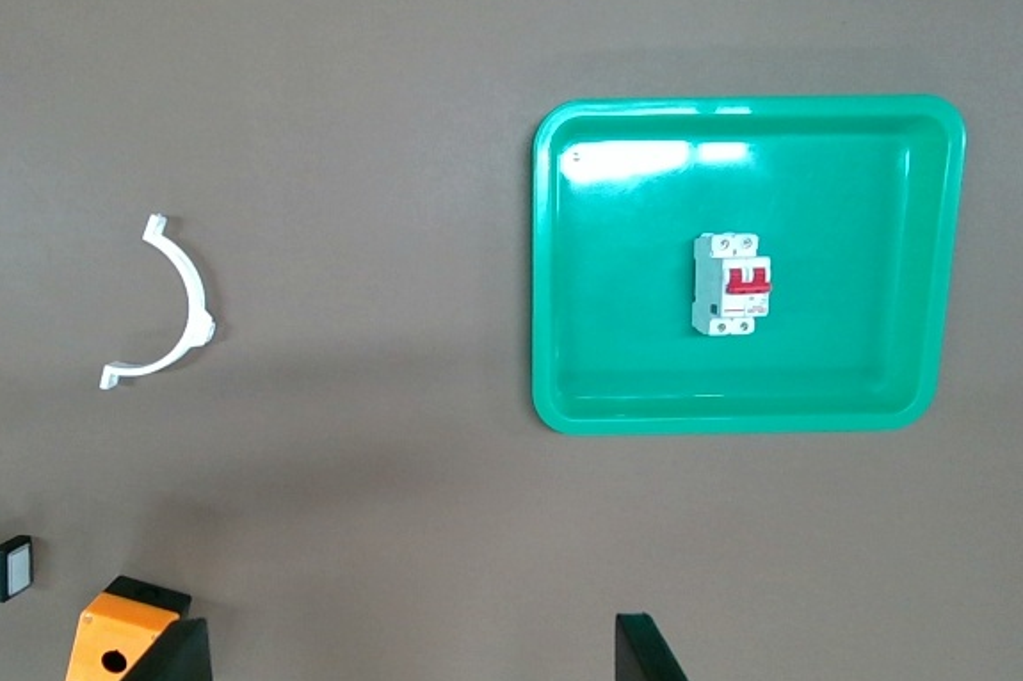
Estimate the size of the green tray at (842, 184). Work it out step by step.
Physical size ≈ 32.9 cm
Edge pixels: (532, 264), (949, 264)
Size in pixels = 949 - 532 = 417 px
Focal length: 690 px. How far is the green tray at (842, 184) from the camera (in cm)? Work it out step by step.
Depth = focal length × physical size / size in pixels = 690 × 32.9 / 417 = 54.4 cm
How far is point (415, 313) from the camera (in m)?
0.579
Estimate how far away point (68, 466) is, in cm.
60.6
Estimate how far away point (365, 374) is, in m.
0.589
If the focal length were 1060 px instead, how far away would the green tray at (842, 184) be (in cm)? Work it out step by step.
Depth = focal length × physical size / size in pixels = 1060 × 32.9 / 417 = 83.6 cm
